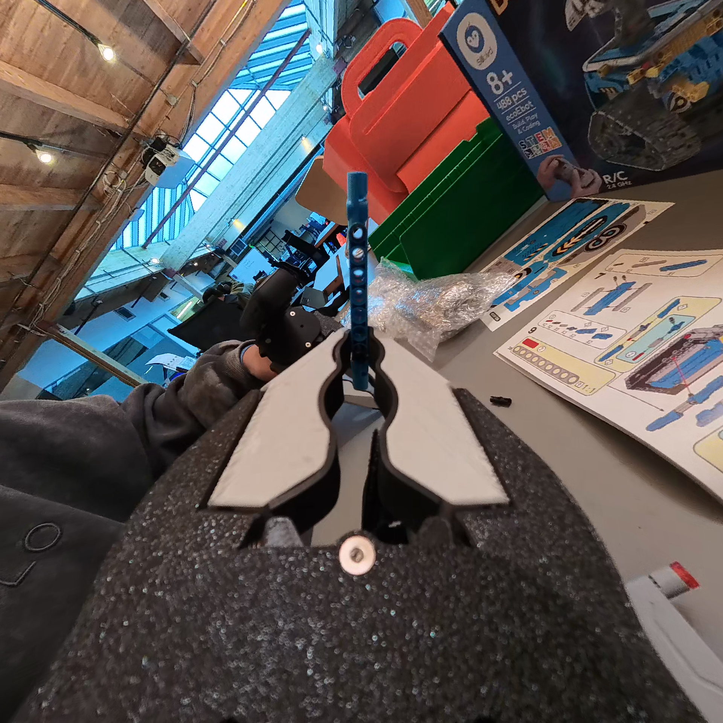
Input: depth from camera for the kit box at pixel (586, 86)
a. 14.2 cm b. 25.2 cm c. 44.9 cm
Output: b
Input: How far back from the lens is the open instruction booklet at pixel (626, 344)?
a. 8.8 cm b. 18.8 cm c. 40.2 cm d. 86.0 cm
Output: b
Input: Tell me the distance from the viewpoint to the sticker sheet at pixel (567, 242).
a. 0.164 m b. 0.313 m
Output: b
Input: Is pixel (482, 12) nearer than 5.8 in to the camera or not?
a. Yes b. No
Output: b
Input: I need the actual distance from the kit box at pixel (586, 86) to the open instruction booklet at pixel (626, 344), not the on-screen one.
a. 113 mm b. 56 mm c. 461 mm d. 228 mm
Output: d
